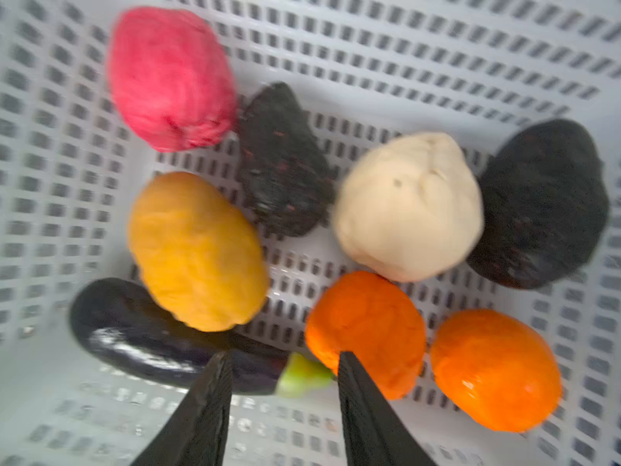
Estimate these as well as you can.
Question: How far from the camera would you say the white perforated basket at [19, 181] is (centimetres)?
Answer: Looks like 11.4 centimetres.

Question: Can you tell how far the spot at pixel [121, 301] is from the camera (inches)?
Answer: That's 5.6 inches.

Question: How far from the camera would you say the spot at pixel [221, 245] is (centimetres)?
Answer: It's 12.4 centimetres away.

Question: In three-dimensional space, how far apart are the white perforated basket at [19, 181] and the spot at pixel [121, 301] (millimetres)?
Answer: Estimated: 75 millimetres.

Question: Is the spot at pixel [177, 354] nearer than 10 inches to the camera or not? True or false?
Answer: true

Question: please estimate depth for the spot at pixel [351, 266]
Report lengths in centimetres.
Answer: Roughly 19.1 centimetres.

